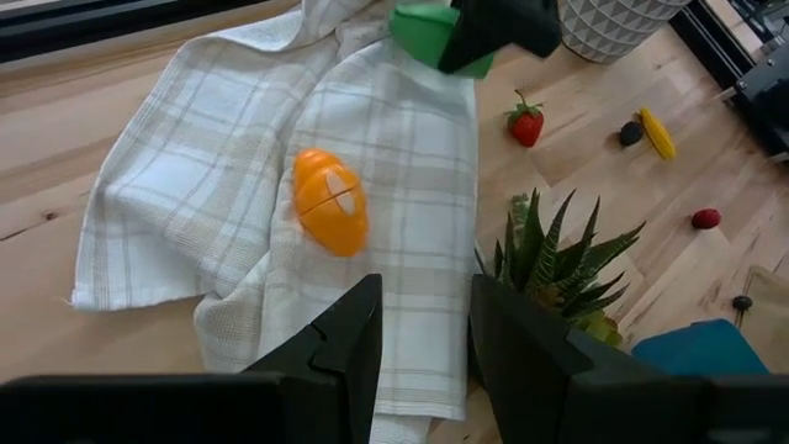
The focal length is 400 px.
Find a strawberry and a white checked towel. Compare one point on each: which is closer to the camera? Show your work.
Strawberry: pixel (525, 121), depth ≈ 37.1 cm
White checked towel: pixel (234, 210), depth ≈ 25.6 cm
Compare the depths: 25.6 < 37.1
Answer: white checked towel
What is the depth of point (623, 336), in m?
0.357
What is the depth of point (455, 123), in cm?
33.0
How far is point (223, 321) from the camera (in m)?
0.208
